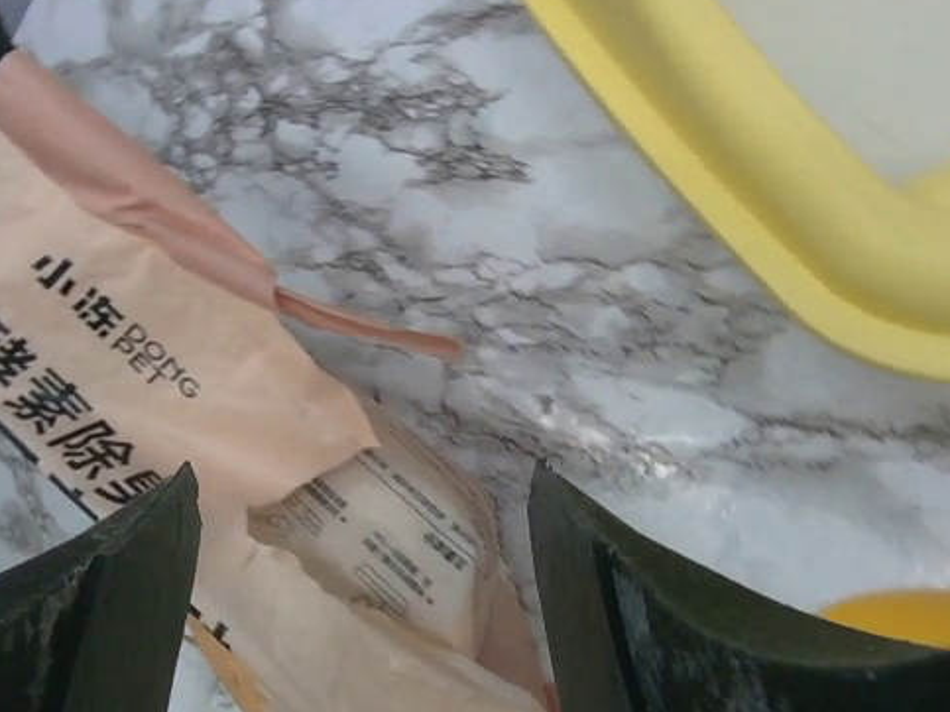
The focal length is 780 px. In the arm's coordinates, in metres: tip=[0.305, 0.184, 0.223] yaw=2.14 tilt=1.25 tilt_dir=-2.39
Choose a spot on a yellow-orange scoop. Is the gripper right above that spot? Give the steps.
Yellow-orange scoop: at (929, 618)
Spot straight below the gripper: (618, 577)
Gap right in the image ~ 0.106 m
Gap up in the image ~ -0.020 m
Image right, in the arm's axes = (cos(yaw), sin(yaw)) = (cos(2.14), sin(2.14)) = (-0.539, 0.842)
Image up, in the arm's axes = (-sin(yaw), cos(yaw)) = (-0.842, -0.539)
Move = gap right * image right + gap up * image up = 0.106 * (-0.539, 0.842) + (-0.020) * (-0.842, -0.539) = (-0.040, 0.100) m
Goal = tip + move = (0.305, 0.184) + (-0.040, 0.100) = (0.265, 0.284) m
Length of the move = sqrt((-0.040)**2 + 0.100**2) = 0.108 m
Lined up (within 0.02 m)? 0.108 >= 0.02, so no
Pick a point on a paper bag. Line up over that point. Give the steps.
Paper bag: at (128, 353)
Spot straight below the gripper: (618, 577)
Gap right in the image ~ -0.122 m
Gap up in the image ~ 0.069 m
Image right, in the arm's axes = (cos(yaw), sin(yaw)) = (cos(2.14), sin(2.14)) = (-0.539, 0.842)
Image up, in the arm's axes = (-sin(yaw), cos(yaw)) = (-0.842, -0.539)
Move = gap right * image right + gap up * image up = -0.122 * (-0.539, 0.842) + 0.069 * (-0.842, -0.539) = (0.008, -0.140) m
Goal = tip + move = (0.305, 0.184) + (0.008, -0.140) = (0.313, 0.044) m
Length of the move = sqrt(0.008**2 + (-0.140)**2) = 0.140 m
Already lined up (within 0.02 m)? 0.140 >= 0.02, so no
